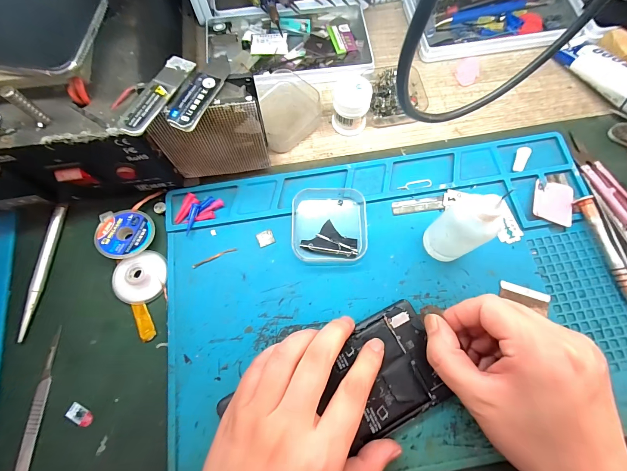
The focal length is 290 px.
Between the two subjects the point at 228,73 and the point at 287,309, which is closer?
the point at 228,73

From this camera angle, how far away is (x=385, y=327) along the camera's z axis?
22.3 cm

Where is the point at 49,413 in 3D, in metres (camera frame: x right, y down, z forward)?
(-0.198, 0.133, 0.214)

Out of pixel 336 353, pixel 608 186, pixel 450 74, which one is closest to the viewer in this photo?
pixel 336 353

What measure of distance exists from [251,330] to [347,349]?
7.8cm

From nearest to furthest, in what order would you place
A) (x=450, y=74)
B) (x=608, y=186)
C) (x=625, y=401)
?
(x=625, y=401)
(x=608, y=186)
(x=450, y=74)

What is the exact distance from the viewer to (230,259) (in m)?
0.247

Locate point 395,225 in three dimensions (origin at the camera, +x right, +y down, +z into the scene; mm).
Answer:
(73, -9, 256)

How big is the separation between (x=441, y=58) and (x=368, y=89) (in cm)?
12.3

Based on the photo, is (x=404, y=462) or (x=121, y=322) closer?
(x=404, y=462)

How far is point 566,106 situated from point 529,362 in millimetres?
287

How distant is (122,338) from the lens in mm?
234

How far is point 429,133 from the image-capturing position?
0.289 meters

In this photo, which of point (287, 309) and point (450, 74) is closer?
point (287, 309)

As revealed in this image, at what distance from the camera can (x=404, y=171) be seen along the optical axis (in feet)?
0.885

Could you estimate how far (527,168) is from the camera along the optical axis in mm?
265

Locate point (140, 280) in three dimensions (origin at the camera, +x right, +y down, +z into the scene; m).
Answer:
(-0.143, 0.037, 0.237)

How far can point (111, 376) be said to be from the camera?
0.739ft

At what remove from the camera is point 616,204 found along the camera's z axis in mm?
252

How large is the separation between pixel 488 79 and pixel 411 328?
10.93 inches

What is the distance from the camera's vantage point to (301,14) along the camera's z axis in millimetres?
319

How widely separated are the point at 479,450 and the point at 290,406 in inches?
5.73

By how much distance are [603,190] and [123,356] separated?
0.437 metres
